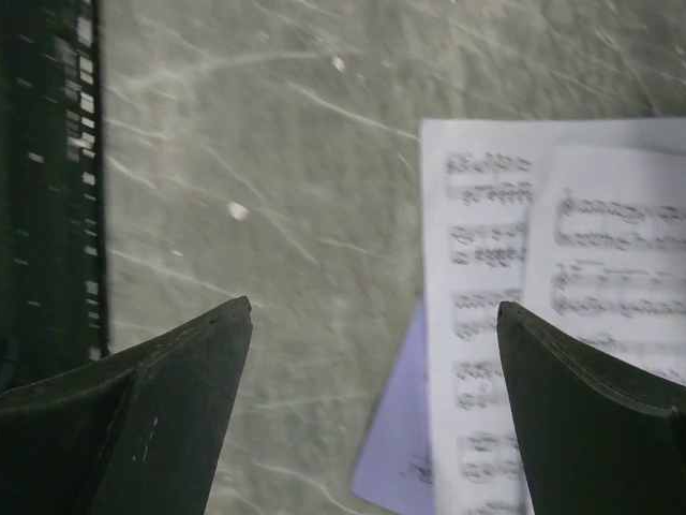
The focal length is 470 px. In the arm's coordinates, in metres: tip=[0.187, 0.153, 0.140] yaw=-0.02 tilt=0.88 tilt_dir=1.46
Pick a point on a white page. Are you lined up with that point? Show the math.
White page: at (679, 270)
Going straight down, the gripper lands at: (355, 287)
Offset right in the picture ~ 0.205 m
Offset up in the picture ~ 0.011 m
Picture right, in the arm's axes = (cos(yaw), sin(yaw)) = (cos(-0.02), sin(-0.02)) = (1.000, -0.020)
Picture up, in the arm's axes = (-sin(yaw), cos(yaw)) = (0.020, 1.000)
Move = offset right * picture right + offset up * picture up = 0.205 * (1.000, -0.020) + 0.011 * (0.020, 1.000) = (0.205, 0.007) m
Target = tip + move = (0.187, 0.153) + (0.205, 0.007) = (0.392, 0.160) m
Distance to move = sqrt(0.205**2 + 0.007**2) = 0.205 m
Lined up (within 0.02 m)? 0.205 >= 0.02, so no
